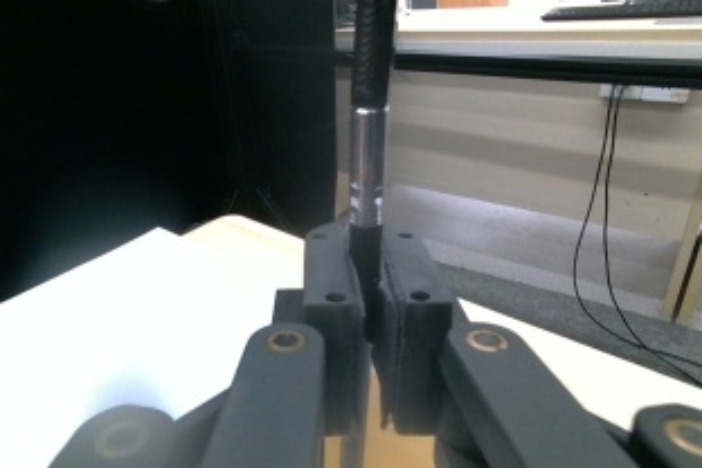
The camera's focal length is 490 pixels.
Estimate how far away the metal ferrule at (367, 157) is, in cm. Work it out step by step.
True size ≈ 2.1 cm
Endpoints: (365, 226), (370, 109)
Apparent size = √((370 − 365)² + (226 − 109)²) = 117 px
Depth = focal length × true size / apparent size = 490 × 2.1 / 117 = 8.8 cm
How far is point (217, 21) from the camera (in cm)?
128.3
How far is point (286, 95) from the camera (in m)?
1.27
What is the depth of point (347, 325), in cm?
7.8
